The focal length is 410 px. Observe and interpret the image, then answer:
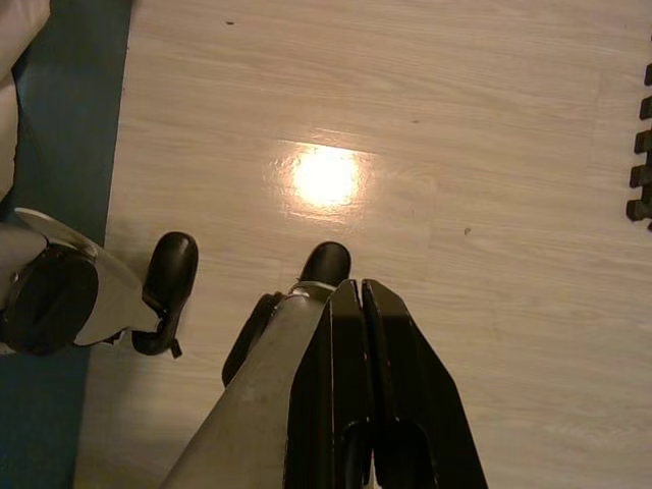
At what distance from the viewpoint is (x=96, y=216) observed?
24.15 inches

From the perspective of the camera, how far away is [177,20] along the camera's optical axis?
2.094 feet

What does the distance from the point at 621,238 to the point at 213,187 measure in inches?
25.68

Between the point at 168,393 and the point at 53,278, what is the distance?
0.40 meters

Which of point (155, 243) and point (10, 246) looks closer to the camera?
point (10, 246)

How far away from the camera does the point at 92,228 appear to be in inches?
23.81

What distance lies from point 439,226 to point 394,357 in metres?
0.60

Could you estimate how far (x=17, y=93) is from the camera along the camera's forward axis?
0.44 metres

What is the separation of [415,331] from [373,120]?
23.68 inches

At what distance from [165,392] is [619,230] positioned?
76.6cm

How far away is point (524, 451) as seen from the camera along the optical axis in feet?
2.19

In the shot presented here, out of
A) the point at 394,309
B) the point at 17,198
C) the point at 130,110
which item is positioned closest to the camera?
the point at 394,309

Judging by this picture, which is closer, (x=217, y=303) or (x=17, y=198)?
(x=17, y=198)

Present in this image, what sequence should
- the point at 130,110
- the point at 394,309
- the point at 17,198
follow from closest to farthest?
the point at 394,309 < the point at 17,198 < the point at 130,110

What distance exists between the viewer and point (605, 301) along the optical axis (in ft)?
2.16

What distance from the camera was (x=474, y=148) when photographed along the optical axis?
650mm

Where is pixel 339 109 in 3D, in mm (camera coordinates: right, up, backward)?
(21, 200, -644)

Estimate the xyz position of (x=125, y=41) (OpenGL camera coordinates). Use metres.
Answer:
(-0.308, 0.302, -0.633)

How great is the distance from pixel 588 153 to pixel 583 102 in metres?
0.08

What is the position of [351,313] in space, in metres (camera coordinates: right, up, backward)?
(0.005, -0.016, -0.086)

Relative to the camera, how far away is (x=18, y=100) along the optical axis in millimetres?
439

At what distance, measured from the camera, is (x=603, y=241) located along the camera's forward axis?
2.152 feet
